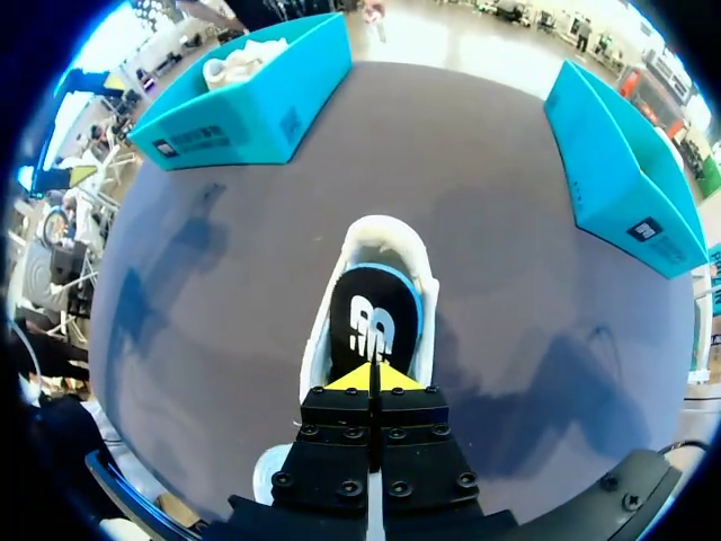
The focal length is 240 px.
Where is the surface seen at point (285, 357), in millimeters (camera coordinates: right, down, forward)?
(-94, 84, 224)

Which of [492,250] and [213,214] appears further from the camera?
[213,214]

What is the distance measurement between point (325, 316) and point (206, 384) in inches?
8.97

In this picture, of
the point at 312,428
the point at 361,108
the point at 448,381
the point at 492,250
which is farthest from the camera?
the point at 361,108

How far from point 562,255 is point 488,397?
194mm

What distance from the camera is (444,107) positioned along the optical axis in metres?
0.296

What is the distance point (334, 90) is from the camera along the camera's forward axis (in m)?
0.322

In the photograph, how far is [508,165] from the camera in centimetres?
26.3

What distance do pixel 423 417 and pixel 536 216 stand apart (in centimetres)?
28.1

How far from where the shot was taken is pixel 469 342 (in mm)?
216

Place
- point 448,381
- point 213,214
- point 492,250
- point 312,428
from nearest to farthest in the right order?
point 312,428, point 448,381, point 492,250, point 213,214

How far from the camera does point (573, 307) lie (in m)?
0.213

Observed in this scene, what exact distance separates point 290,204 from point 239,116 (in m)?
0.133

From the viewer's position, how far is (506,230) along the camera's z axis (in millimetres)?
241

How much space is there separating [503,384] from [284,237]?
289mm

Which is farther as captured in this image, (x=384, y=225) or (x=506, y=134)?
(x=506, y=134)

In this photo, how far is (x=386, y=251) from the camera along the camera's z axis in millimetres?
124

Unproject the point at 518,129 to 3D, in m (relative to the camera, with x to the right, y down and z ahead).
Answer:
(0.234, -0.244, 0.282)

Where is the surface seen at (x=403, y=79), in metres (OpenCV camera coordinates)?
(0.051, -0.365, 0.324)

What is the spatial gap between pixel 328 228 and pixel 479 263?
167 mm

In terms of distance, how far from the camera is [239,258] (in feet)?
0.834

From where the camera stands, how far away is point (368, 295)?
126mm

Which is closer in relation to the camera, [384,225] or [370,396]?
[370,396]
